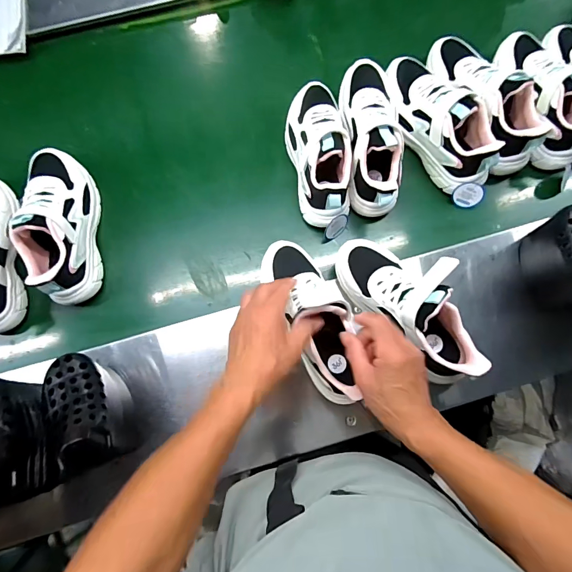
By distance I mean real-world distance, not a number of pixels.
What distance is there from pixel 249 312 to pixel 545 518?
32.3cm

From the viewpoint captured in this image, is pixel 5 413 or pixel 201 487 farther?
pixel 5 413

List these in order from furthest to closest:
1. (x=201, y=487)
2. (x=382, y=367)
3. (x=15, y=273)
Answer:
(x=15, y=273) > (x=382, y=367) > (x=201, y=487)

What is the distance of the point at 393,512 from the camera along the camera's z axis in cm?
30.5

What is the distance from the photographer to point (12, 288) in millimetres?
580

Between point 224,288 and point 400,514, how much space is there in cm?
41.0

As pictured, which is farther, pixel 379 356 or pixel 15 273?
pixel 15 273

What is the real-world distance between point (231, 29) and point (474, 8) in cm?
46.6

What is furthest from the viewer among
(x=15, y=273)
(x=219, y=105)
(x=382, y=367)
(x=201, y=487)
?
(x=219, y=105)

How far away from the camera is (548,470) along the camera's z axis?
3.748ft

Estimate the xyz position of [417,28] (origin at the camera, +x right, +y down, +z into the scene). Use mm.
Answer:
(247, -484, 710)

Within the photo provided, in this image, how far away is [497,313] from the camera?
60.2 cm

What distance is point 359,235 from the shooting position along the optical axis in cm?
72.2

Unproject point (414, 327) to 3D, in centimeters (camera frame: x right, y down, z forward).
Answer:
(16.3, 5.3, 48.0)

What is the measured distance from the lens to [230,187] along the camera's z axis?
642mm

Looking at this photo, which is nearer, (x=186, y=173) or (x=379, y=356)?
(x=379, y=356)

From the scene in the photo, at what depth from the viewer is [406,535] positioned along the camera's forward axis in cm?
28.0

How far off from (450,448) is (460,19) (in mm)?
771

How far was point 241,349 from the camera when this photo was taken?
0.409 meters

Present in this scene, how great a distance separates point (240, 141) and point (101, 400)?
0.460m

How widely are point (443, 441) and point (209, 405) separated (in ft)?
0.772

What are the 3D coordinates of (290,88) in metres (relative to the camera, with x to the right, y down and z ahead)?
(0.007, -0.353, 0.679)

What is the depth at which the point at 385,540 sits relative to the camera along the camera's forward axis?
0.901 feet
